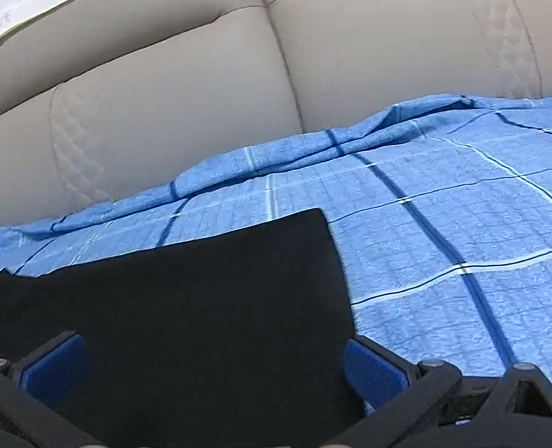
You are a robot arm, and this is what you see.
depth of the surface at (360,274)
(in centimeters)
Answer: 24.7 centimeters
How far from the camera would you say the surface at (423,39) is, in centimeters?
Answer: 52.1 centimeters
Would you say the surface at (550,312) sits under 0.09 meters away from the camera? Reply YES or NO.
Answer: NO
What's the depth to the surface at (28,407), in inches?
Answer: 2.4 inches
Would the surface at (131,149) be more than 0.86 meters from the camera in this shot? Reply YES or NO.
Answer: NO
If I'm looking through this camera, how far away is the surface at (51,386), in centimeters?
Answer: 9.4 centimeters
